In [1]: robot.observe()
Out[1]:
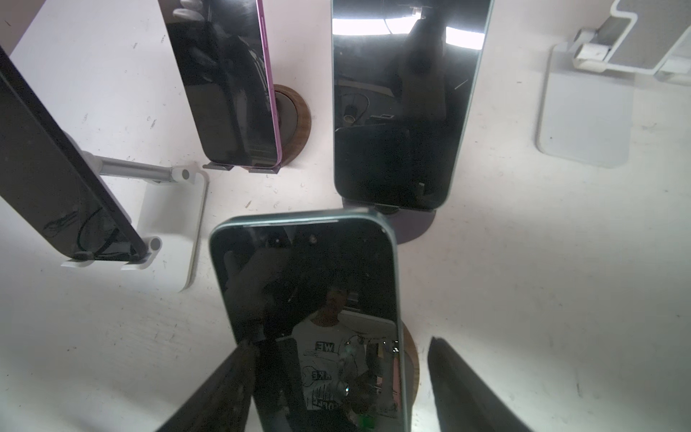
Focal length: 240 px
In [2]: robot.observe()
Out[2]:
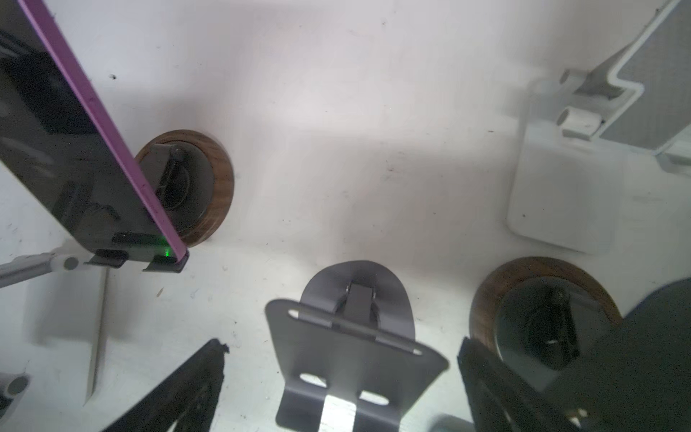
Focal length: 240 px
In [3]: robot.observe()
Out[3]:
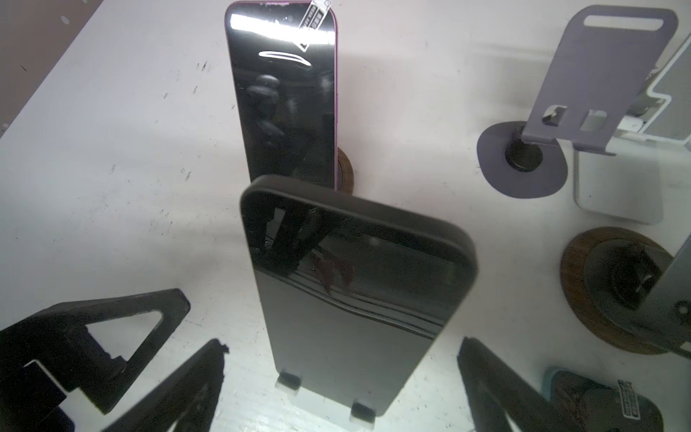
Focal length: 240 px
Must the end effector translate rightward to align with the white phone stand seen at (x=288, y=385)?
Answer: no
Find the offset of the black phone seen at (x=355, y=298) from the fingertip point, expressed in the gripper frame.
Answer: right by 0.1 in, up by 1.0 in, forward by 0.0 in
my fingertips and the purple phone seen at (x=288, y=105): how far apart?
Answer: about 5.7 in
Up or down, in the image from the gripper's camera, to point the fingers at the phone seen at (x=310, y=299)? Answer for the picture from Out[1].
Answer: up
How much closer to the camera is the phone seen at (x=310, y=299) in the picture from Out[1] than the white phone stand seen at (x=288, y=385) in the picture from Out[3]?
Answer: 2.6 in
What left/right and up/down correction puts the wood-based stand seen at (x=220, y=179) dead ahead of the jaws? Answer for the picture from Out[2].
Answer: left by 3.9 in, up by 0.9 in
